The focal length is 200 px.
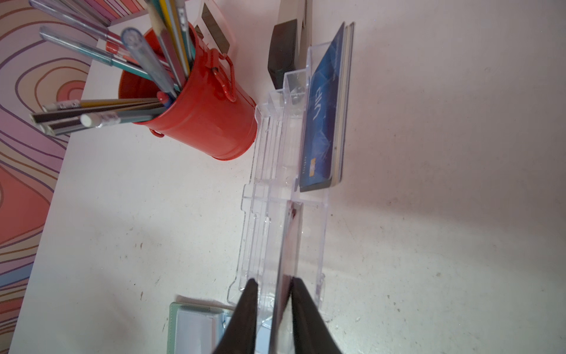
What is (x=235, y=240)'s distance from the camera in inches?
9.44

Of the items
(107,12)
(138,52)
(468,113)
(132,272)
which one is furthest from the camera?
(107,12)

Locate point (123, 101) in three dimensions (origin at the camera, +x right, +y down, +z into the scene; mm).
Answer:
(-130, -62, 173)

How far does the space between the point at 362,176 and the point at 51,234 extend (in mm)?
586

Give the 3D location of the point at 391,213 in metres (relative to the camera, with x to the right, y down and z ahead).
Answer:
(0.111, 0.032, 0.183)

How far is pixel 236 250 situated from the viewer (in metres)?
0.237

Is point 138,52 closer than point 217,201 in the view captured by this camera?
Yes

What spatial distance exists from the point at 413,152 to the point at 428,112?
0.039m

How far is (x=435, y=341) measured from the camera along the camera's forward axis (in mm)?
156

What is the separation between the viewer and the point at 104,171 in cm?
36.6

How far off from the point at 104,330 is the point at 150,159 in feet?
0.820

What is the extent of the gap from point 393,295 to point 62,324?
1.675 ft

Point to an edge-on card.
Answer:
(289, 239)

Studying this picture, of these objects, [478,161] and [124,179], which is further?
[124,179]

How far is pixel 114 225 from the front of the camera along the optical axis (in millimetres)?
330

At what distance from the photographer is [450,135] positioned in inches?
6.97

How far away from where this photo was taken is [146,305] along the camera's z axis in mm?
274

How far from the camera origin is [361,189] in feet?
0.644
